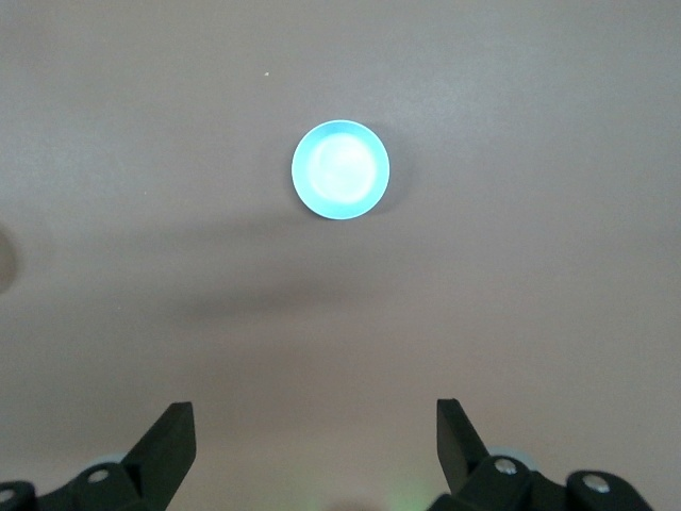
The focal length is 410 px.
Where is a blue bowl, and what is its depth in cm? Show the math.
Location: (342, 165)
Endpoints: (340, 120), (340, 218)
Apparent size = 218 − 120 = 98 px
Real size ≈ 12.5 cm
Distance from the camera = focal length × real size ÷ apparent size = 410 × 12.5 ÷ 98 = 52.3 cm
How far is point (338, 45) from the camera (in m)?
0.512
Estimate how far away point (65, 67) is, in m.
0.531
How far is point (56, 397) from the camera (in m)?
0.644
